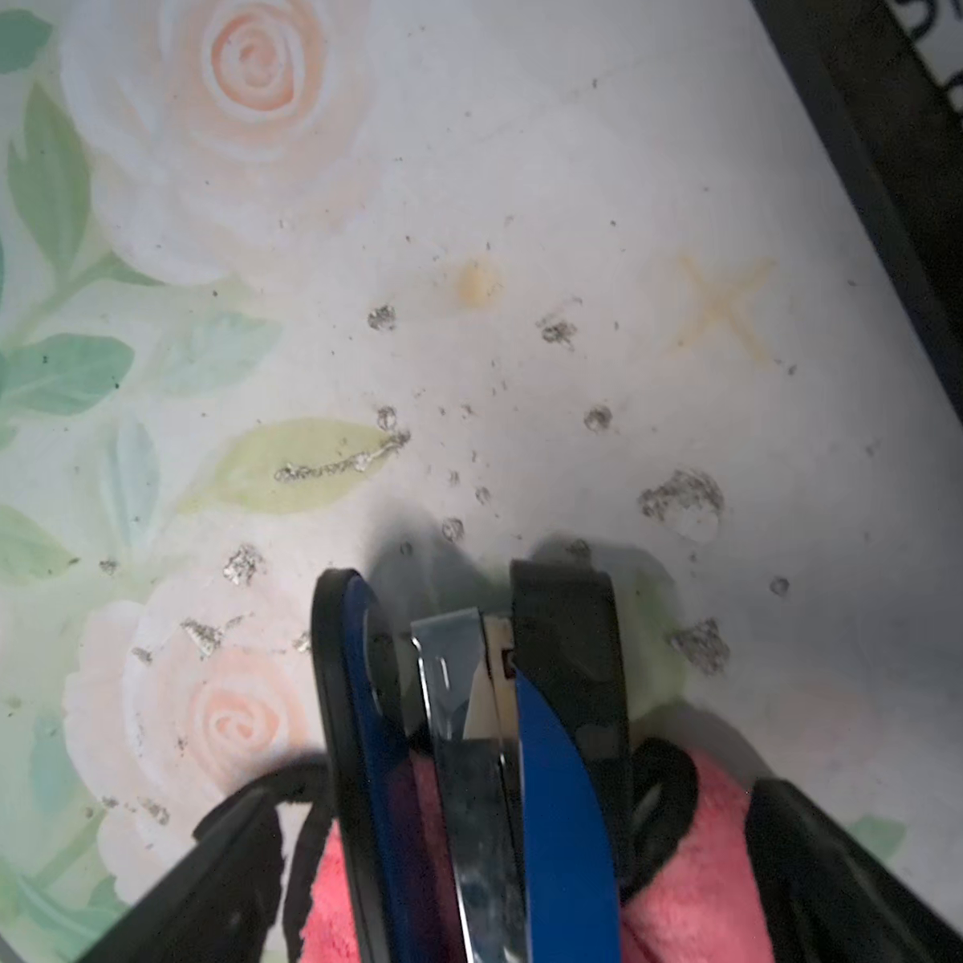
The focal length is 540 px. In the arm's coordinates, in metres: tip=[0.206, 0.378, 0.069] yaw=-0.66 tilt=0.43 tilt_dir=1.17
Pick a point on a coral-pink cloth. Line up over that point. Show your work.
Coral-pink cloth: at (698, 917)
Where the gripper would land: (519, 746)
Gap right in the image ≈ 0.042 m
Gap up in the image ≈ -0.042 m
Image right, in the arm's axes = (cos(yaw), sin(yaw)) = (cos(-0.66), sin(-0.66)) = (0.790, -0.613)
Image up, in the arm's axes = (-sin(yaw), cos(yaw)) = (0.613, 0.790)
Move = gap right · image right + gap up · image up = 0.042 · (0.790, -0.613) + (-0.042) · (0.613, 0.790) = (0.007, -0.059) m
New position = tip + move = (0.206, 0.378) + (0.007, -0.059) = (0.213, 0.319) m
Distance to move = √(0.007² + (-0.059)²) = 0.059 m
Lined up before moving (within 0.02 m)? 0.059 ≥ 0.02, so no
